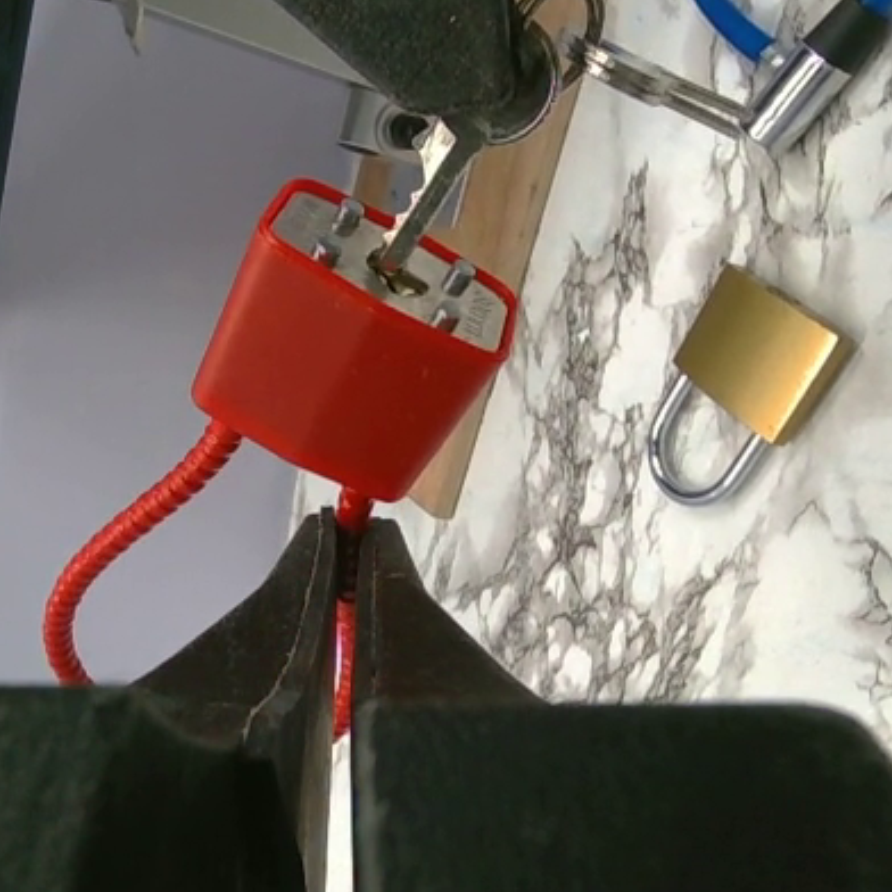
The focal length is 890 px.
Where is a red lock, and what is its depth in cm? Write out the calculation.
Pixel: (344, 369)
Edge pixels: (235, 281), (465, 409)
Size in pixels = sqrt((465 - 235)^2 + (409 - 281)^2) = 263 px
Actual size: about 3.2 cm
Depth = focal length * actual size / size in pixels = 890 * 3.2 / 263 = 10.8 cm
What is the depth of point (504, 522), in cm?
51.5
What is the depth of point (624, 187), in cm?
45.9
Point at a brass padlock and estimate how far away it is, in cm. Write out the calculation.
Pixel: (758, 353)
Edge pixels: (667, 493), (793, 303)
Size in pixels = sqrt((793 - 667)^2 + (493 - 303)^2) = 228 px
Actual size: about 10.0 cm
Depth = focal length * actual size / size in pixels = 890 * 10.0 / 228 = 39.0 cm
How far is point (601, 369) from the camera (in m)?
0.46
